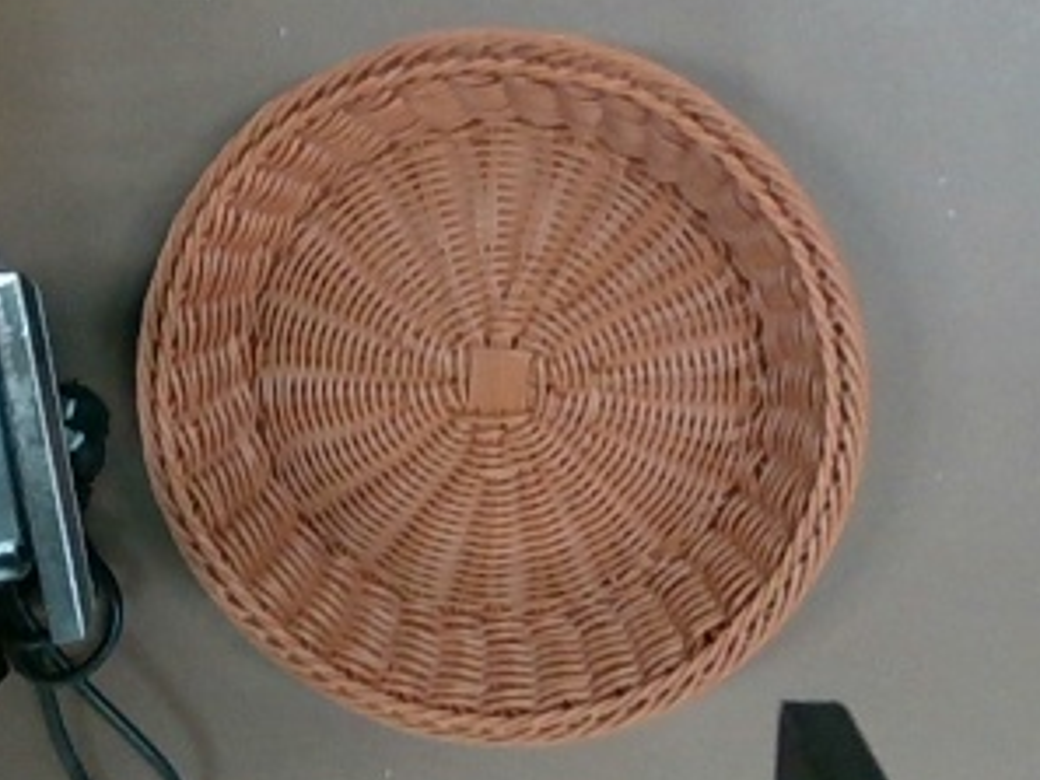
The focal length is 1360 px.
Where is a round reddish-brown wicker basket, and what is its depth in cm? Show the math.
Pixel: (505, 369)
Opposite edges: (141, 386), (866, 386)
Apparent span = 866 − 141 = 725 px
Physical span ≈ 28.8 cm
Distance = focal length × physical span ÷ apparent span = 1360 × 28.8 ÷ 725 = 54.0 cm
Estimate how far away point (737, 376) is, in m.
0.570
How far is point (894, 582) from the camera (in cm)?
59.5
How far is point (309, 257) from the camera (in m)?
0.578
